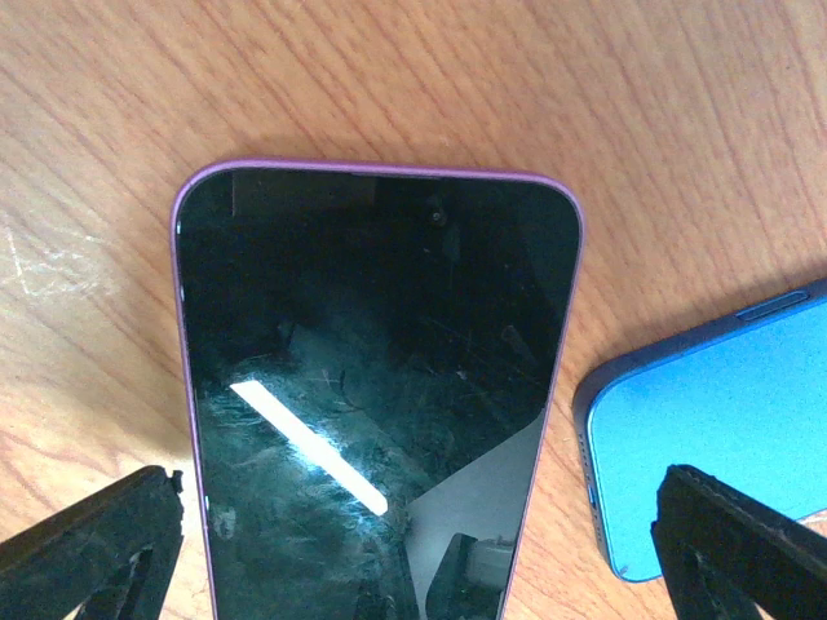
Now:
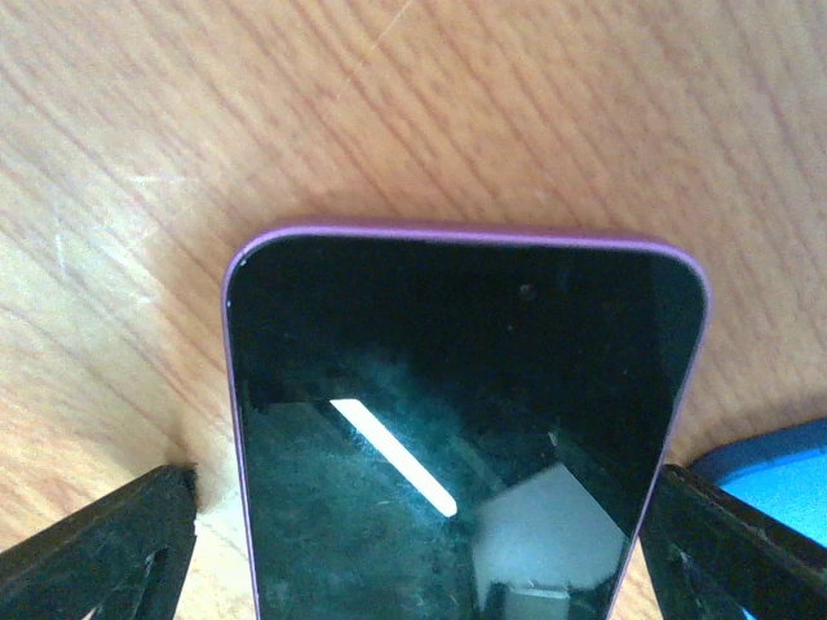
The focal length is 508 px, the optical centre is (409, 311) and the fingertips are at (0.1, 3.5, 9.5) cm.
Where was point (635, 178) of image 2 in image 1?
[520, 126]
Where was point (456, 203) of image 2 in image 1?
[375, 147]
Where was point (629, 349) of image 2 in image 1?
[524, 268]
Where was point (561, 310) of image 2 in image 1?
[467, 233]
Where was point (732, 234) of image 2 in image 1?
[600, 174]
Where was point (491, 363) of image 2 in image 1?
[411, 282]
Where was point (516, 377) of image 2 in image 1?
[433, 295]
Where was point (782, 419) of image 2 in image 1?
[651, 334]
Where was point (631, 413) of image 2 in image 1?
[529, 326]
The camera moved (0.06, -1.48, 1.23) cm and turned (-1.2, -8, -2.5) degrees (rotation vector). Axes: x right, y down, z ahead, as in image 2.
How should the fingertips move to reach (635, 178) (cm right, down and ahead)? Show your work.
Same point in image 1: (520, 126)
Lens distortion: small
Without the rotation = (520, 126) rotated by (1.2, 8, 2.5) degrees = (607, 112)
Disparity in y = 112 - 178 = -66 px
Pixels from centre = 112 - 311 = -199 px
Depth = (focal length * move down - pixels from centre * move ahead) / disparity = (508 * (-1.48) - (-199) * 1.23) / (-66) = (-751.84 - (-244.77)) / (-66) = -507.07 / (-66) = 7.7 cm
Right of the camera = (x - centre x) * depth / focal length = (635 - 409) * 7.7 / 508 = 3.4 cm
Down from the camera = (y - centre y) * depth / focal length = (178 - 311) * 7.7 / 508 = -2.0 cm
Offset = (right, down, depth) - fingertips = (3.4, -2.0, 7.7) - (0.1, 3.5, 9.5) = (3.3, -5.5, -1.8) cm
Between the fingers? no
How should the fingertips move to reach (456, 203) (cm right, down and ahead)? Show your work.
Same point in image 1: (375, 147)
Lens distortion: small
Without the rotation = (375, 147) rotated by (1.2, 8, 2.5) degrees = (454, 135)
Disparity in y = 135 - 203 = -68 px
Pixels from centre = 135 - 311 = -176 px
Depth = (focal length * move down - pixels from centre * move ahead) / disparity = (508 * (-1.48) - (-176) * 1.23) / (-68) = (-751.84 - (-216.48)) / (-68) = -535.36 / (-68) = 7.9 cm
Right of the camera = (x - centre x) * depth / focal length = (456 - 409) * 7.9 / 508 = 0.7 cm
Down from the camera = (y - centre y) * depth / focal length = (203 - 311) * 7.9 / 508 = -1.7 cm
Offset = (right, down, depth) - fingertips = (0.7, -1.7, 7.9) - (0.1, 3.5, 9.5) = (0.6, -5.2, -1.6) cm
Between the fingers? no
